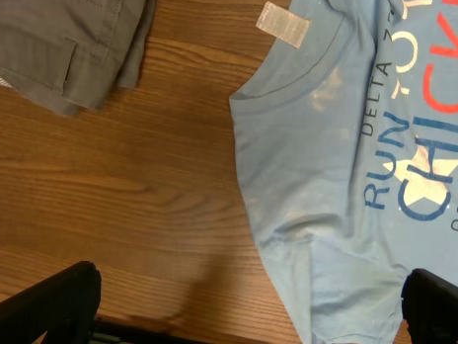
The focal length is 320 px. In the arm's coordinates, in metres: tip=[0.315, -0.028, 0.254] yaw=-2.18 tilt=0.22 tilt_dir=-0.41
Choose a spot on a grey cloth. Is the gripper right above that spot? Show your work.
Grey cloth: pixel (56, 38)
Going straight down, the gripper lands at: (264, 140)
Gap right in the image: about -0.175 m
Gap up in the image: about 0.096 m
Image right, in the arm's axes = (cos(yaw), sin(yaw)) = (cos(-2.18), sin(-2.18)) = (-0.572, -0.820)
Image up, in the arm's axes = (-sin(yaw), cos(yaw)) = (0.820, -0.572)
Move = gap right * image right + gap up * image up = -0.175 * (-0.572, -0.820) + 0.096 * (0.820, -0.572) = (0.179, 0.089) m
Target = tip + move = (0.315, -0.028) + (0.179, 0.089) = (0.494, 0.061) m
Length of the move = sqrt(0.179^2 + 0.089^2) = 0.200 m
Lined up (within 0.02 m)? 0.200 >= 0.02, so no
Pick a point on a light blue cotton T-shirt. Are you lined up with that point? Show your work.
Light blue cotton T-shirt: pixel (401, 120)
Going straight down, the gripper lands at: (264, 140)
Gap right in the image: about 0.142 m
Gap up in the image: about 0.025 m
Image right, in the arm's axes = (cos(yaw), sin(yaw)) = (cos(-2.18), sin(-2.18)) = (-0.572, -0.820)
Image up, in the arm's axes = (-sin(yaw), cos(yaw)) = (0.820, -0.572)
Move = gap right * image right + gap up * image up = 0.142 * (-0.572, -0.820) + 0.025 * (0.820, -0.572) = (-0.061, -0.131) m
Target = tip + move = (0.315, -0.028) + (-0.061, -0.131) = (0.254, -0.159) m
Length of the move = sqrt((-0.061)^2 + (-0.131)^2) = 0.145 m
Lined up (within 0.02 m)? 0.145 >= 0.02, so no
